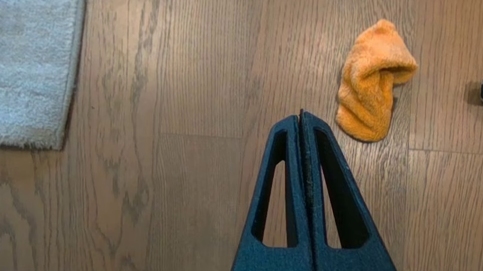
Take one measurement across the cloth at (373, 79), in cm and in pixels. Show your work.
Real size ≈ 16.2 cm
Opposite edges: (349, 134), (396, 31)
Size in the image = √((396 − 349)² + (134 − 31)²) = 113 px
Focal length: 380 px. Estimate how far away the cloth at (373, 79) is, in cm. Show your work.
Distance = focal length × real size ÷ size in the image = 380 × 16.2 ÷ 113 = 54.5 cm
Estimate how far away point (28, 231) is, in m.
0.580
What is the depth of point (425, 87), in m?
0.571
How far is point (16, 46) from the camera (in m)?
0.591
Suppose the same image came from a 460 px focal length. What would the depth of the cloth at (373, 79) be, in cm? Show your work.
Distance = focal length × real size ÷ size in the image = 460 × 16.2 ÷ 113 = 65.9 cm
